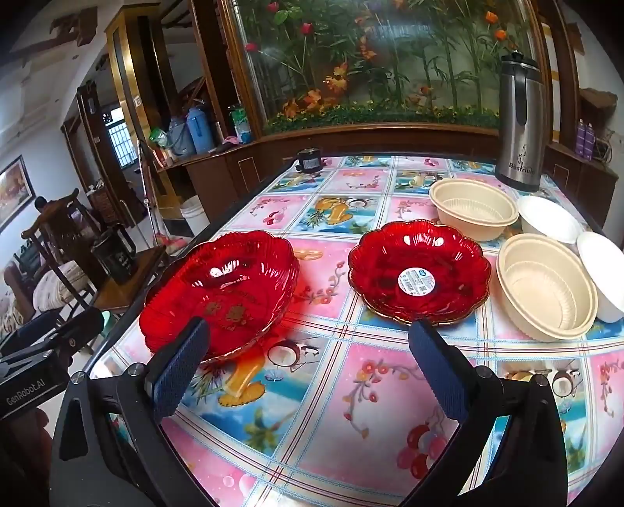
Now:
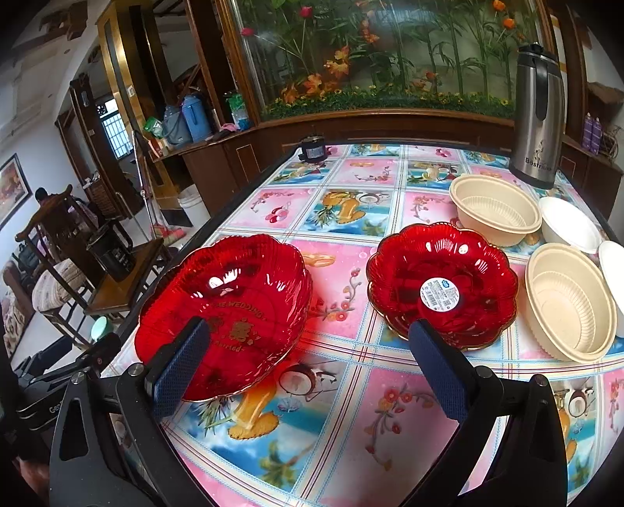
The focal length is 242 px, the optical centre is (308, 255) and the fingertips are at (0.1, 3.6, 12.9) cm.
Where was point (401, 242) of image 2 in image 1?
[381, 237]
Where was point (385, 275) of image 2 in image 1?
[366, 265]
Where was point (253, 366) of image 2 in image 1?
[245, 341]
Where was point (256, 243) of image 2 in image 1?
[253, 239]
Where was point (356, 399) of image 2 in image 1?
[336, 370]
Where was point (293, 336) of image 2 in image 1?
[281, 316]
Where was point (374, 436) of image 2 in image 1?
[352, 405]
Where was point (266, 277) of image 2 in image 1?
[261, 267]
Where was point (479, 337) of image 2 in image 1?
[450, 315]
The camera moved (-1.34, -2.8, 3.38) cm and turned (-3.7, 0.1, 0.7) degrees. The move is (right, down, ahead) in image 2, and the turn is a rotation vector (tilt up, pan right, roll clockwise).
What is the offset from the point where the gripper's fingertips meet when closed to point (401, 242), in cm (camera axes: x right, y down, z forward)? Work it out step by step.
In image 1: (381, 237)
Lens distortion: small
Without the rotation = (381, 237) rotated by (3.7, -0.1, -0.7) degrees = (381, 220)
Disparity in y = 220 − 242 = -22 px
Pixels from centre = 220 − 255 = -35 px
Depth = (focal length × move down − pixels from centre × move ahead) / disparity = (242 × (-2.8) − (-35) × 3.38) / (-22) = (-677.6 − (-118.3)) / (-22) = -559.3 / (-22) = 25.4 cm
Right of the camera ≈ 10.4 cm
Down from the camera ≈ -1.4 cm
From the fingertips = (right, down, depth) − fingertips = (10.4, -1.4, 25.4) − (0.1, 3.6, 12.9) = (10.3, -5.0, 12.5) cm
Would the fingertips close on that exact spot? no
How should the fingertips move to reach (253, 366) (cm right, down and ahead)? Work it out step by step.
In image 1: (245, 341)
Lens distortion: too large to triangulate
Depth by eye ≈ 20.7 cm
Right of the camera ≈ -5.2 cm
Down from the camera ≈ 10.5 cm
From the fingertips = (right, down, depth) − fingertips = (-5.2, 10.5, 20.7) − (0.1, 3.6, 12.9) = (-5.3, 6.9, 7.8) cm
Would the fingertips close on that exact spot? no
